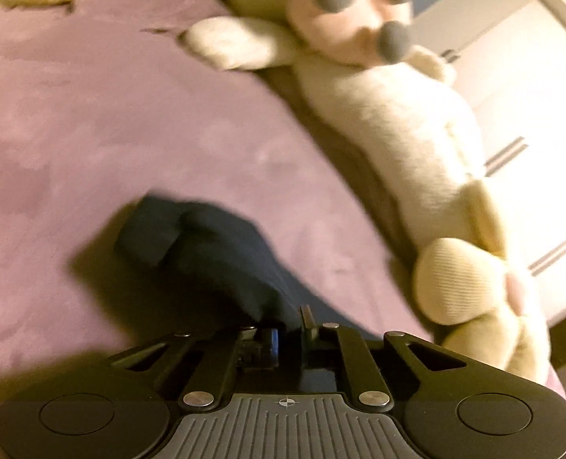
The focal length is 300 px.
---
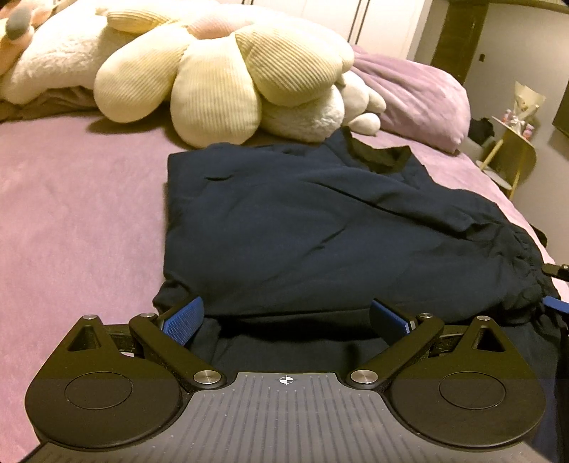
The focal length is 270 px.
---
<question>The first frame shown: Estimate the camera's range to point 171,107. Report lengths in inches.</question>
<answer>~10.7 inches.</answer>
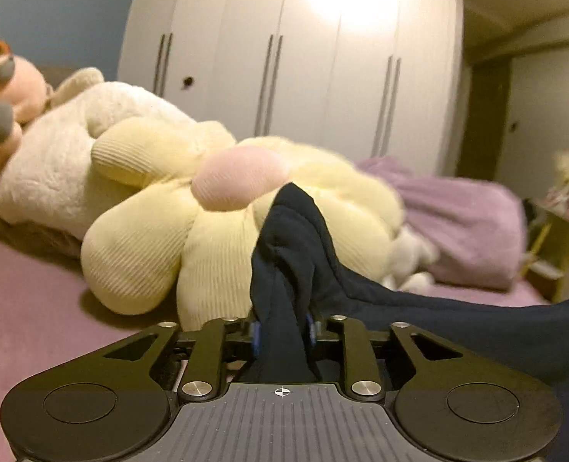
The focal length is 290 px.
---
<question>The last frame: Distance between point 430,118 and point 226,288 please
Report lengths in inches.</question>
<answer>~76.2 inches.</answer>
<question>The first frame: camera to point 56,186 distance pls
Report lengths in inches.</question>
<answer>~5.7 inches.</answer>
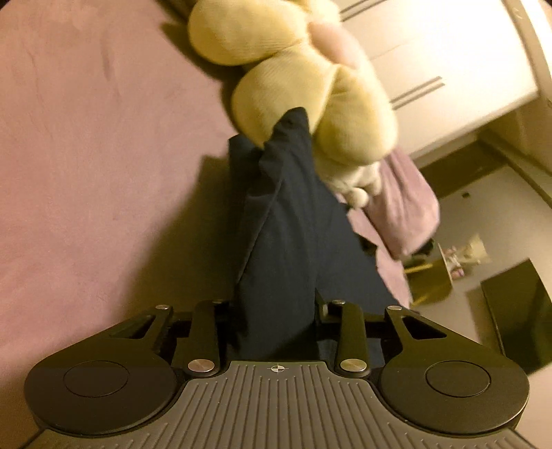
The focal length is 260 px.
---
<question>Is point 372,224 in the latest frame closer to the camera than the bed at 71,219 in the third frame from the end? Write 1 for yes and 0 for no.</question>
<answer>0</answer>
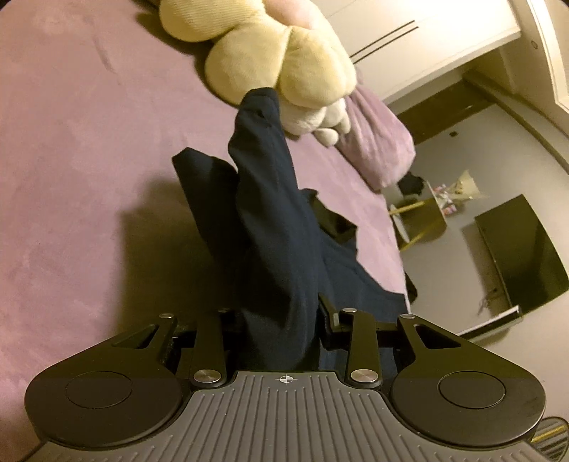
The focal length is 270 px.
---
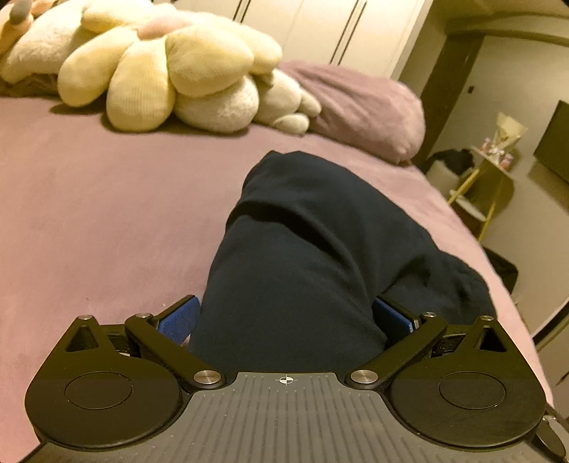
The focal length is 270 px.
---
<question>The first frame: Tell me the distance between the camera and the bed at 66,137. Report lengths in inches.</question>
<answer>~6.5 inches.</answer>
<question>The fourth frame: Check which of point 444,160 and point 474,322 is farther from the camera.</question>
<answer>Point 444,160.</answer>
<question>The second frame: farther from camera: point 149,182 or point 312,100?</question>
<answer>Point 312,100.</answer>
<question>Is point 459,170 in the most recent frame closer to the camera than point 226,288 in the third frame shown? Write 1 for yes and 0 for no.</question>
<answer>0</answer>
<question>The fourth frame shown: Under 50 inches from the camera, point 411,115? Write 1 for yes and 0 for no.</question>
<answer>0</answer>
